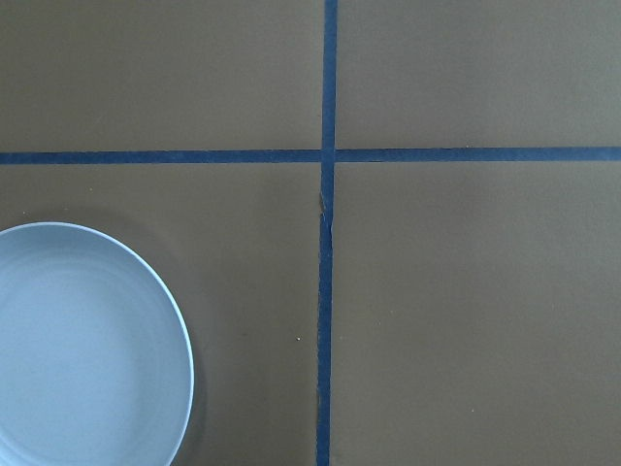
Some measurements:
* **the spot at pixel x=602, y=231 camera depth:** 32.8 centimeters
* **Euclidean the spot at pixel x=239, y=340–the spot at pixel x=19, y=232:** 18.8 centimeters
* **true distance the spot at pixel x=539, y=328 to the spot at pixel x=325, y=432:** 17.7 centimeters
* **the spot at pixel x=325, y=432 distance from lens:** 34.2 centimeters
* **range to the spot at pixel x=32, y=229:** 34.4 centimeters
